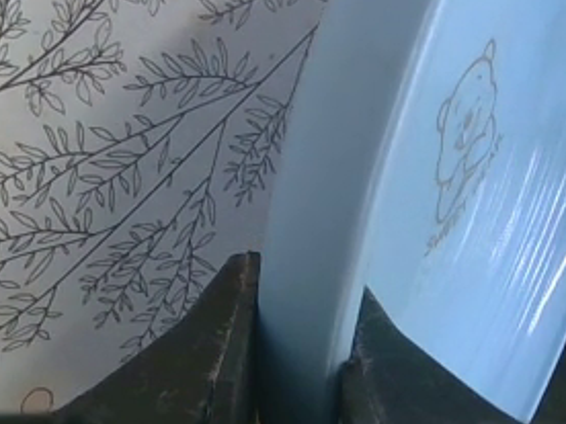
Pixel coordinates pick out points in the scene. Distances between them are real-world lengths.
straight-line distance the spot at pixel [17, 347] to the spot at pixel [101, 212] ... 0.036 metres
estimated 3D distance, the spot at pixel [526, 298] to the spot at pixel [347, 99] ... 0.166 metres
the spot at pixel [99, 168]–the spot at pixel [11, 171] distance ... 0.022 metres
